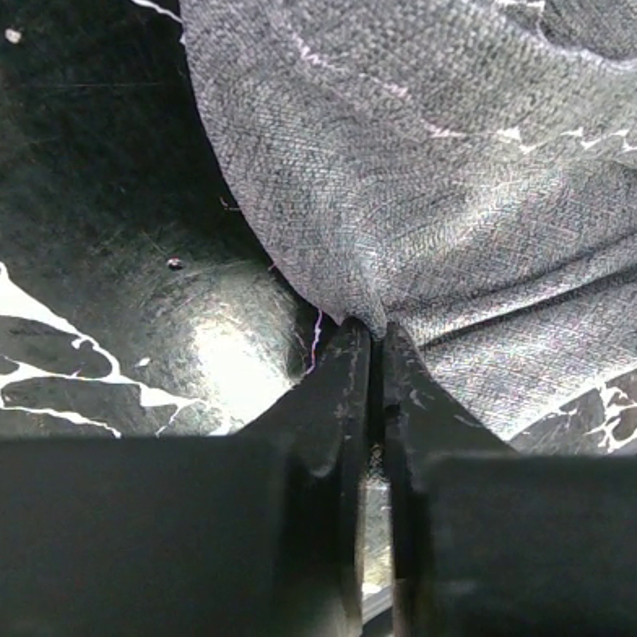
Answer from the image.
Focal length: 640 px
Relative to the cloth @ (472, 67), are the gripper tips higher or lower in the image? lower
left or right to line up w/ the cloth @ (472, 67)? right
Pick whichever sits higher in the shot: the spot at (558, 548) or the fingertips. the fingertips
